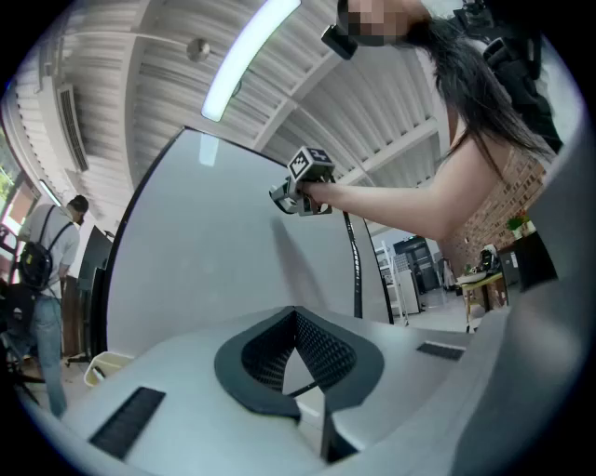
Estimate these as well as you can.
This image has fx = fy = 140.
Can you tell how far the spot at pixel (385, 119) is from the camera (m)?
1.51 metres

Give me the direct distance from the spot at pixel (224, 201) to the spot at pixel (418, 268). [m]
5.22 metres

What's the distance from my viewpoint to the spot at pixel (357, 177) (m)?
2.39 metres

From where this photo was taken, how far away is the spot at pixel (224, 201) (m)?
0.38 metres

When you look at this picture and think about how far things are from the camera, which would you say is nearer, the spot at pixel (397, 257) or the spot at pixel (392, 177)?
the spot at pixel (392, 177)

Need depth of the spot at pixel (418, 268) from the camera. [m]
3.57 metres

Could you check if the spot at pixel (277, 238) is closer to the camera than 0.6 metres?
yes

